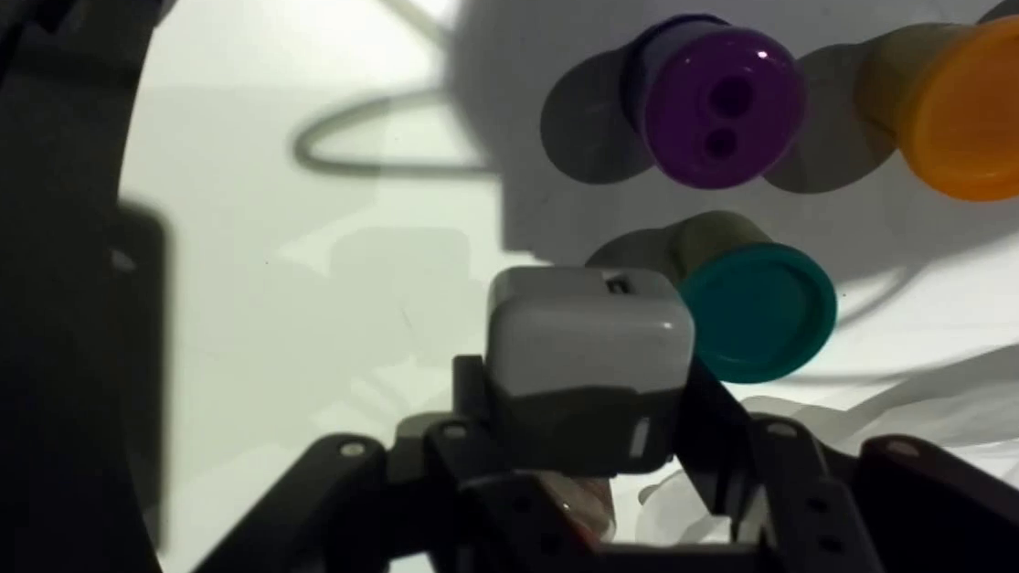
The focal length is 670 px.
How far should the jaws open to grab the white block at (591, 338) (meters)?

0.046 m, roughly.

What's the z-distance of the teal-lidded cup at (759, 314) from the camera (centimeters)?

22.5 cm from the camera.

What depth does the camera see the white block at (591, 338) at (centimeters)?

About 14.8 cm from the camera.

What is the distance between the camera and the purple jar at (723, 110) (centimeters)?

Its depth is about 18.5 cm.

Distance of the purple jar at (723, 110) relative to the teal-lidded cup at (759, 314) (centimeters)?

roughly 7.5 cm

